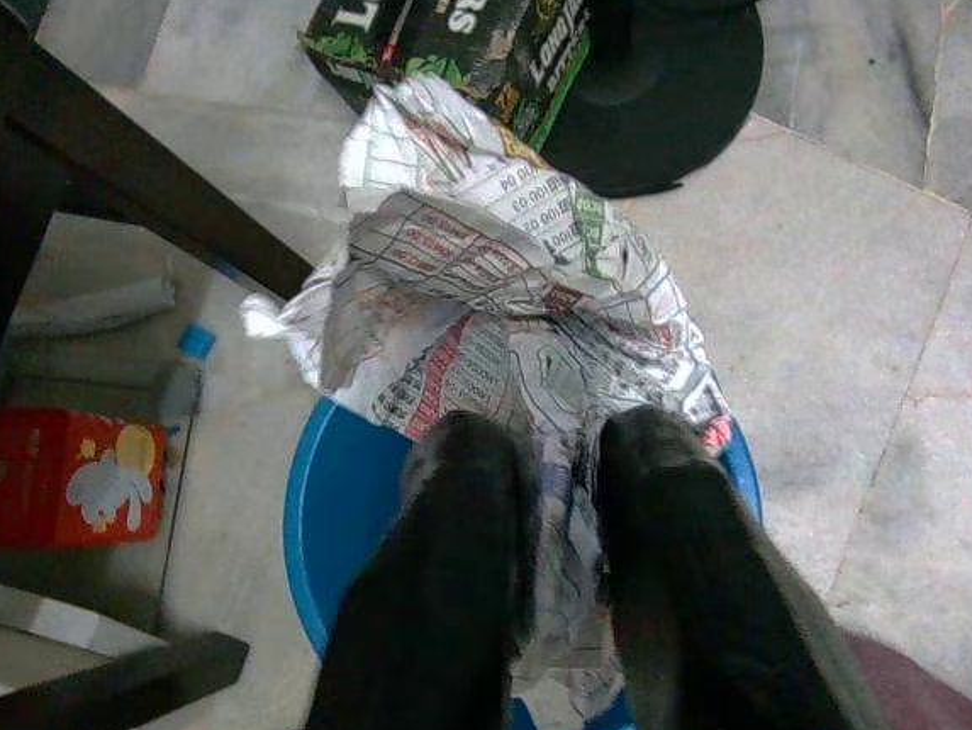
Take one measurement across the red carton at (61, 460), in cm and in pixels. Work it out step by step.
Actual size ≈ 11.2 cm
Endpoints: (61, 409), (61, 545)
Size in the image = 545 − 409 = 136 px
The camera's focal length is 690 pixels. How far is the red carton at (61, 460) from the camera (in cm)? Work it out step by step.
Depth = focal length × actual size / size in the image = 690 × 11.2 / 136 = 56.8 cm
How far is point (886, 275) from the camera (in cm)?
61.1
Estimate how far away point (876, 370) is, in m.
0.602
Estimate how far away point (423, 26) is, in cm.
53.0
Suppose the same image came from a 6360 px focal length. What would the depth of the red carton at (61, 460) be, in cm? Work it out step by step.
Depth = focal length × actual size / size in the image = 6360 × 11.2 / 136 = 523.8 cm
